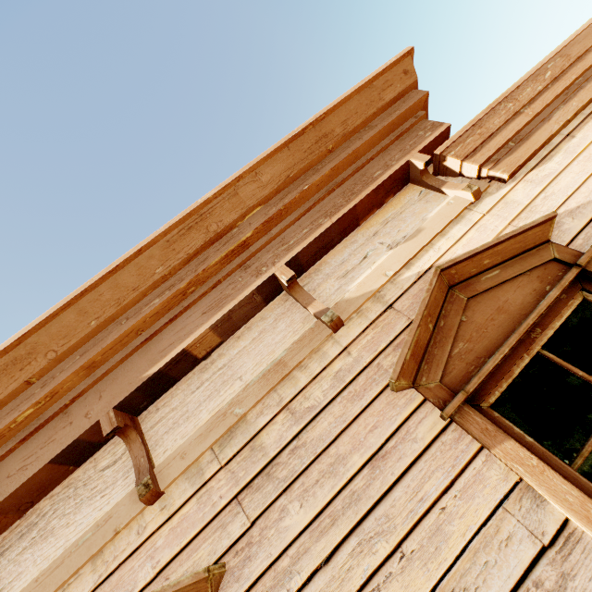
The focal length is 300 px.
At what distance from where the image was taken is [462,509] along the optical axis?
1235mm

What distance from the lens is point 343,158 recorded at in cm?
233

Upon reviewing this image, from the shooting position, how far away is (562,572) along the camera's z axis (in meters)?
1.06

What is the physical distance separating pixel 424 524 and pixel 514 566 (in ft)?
1.03

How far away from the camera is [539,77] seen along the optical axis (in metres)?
2.47

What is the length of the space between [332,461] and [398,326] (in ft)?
2.74

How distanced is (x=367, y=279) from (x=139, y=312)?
5.15 ft

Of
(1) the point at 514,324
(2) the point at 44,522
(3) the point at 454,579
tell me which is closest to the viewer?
(3) the point at 454,579

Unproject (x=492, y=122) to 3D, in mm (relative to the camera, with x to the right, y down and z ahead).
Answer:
(1554, -1371, 2340)

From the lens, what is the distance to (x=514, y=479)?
4.07 ft

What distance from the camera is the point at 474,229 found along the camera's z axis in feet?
6.61

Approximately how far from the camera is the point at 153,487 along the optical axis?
1.59 meters

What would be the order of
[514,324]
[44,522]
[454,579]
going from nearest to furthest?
[454,579]
[514,324]
[44,522]

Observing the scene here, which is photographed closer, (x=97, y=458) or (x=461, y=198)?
(x=97, y=458)

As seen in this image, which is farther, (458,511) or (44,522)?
(44,522)

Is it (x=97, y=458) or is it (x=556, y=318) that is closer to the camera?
(x=556, y=318)

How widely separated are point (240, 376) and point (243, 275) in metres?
0.70

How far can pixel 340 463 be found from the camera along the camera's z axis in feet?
4.80

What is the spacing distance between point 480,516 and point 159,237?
2343mm

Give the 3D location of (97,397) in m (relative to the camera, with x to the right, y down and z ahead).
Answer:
(-1.27, 0.65, 1.89)

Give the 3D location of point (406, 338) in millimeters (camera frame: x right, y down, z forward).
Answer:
(583, 222, 1562)

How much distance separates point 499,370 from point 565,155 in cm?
177

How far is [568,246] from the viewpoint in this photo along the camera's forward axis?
1.75 m
